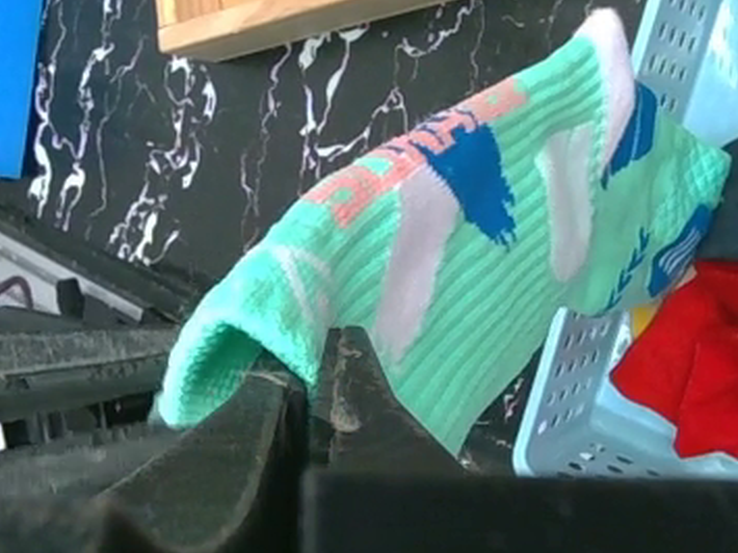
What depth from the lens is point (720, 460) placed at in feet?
1.510

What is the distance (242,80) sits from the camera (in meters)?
0.608

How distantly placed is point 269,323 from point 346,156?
1.497 feet

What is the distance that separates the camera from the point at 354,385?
0.363 feet

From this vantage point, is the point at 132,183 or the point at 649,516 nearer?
the point at 649,516

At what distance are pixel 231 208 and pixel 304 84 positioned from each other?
103 millimetres

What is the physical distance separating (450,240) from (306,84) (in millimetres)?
430

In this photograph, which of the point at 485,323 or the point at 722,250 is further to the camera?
the point at 722,250

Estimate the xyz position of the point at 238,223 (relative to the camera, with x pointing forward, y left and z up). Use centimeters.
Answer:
(62.0, 9.0, 3.7)

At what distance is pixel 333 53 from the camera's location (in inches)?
22.35

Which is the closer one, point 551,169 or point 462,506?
point 462,506

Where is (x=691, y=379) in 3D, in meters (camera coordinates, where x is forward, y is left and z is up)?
(0.421, -0.150, -0.047)

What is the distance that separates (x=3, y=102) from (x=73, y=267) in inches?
5.67

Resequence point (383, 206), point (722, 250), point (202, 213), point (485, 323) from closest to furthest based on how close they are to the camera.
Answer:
1. point (383, 206)
2. point (485, 323)
3. point (722, 250)
4. point (202, 213)

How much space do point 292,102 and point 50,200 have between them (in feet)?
0.822

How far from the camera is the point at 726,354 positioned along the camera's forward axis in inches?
16.04

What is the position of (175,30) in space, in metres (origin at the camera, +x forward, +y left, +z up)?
(0.565, 0.123, 0.157)

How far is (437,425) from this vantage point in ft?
0.596

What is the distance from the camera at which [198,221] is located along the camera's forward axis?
2.100 ft

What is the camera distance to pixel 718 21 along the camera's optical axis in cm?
44.1

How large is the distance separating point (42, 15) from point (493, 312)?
630 millimetres

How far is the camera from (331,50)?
568 millimetres

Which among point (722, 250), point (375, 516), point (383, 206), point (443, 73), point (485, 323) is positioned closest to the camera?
point (375, 516)
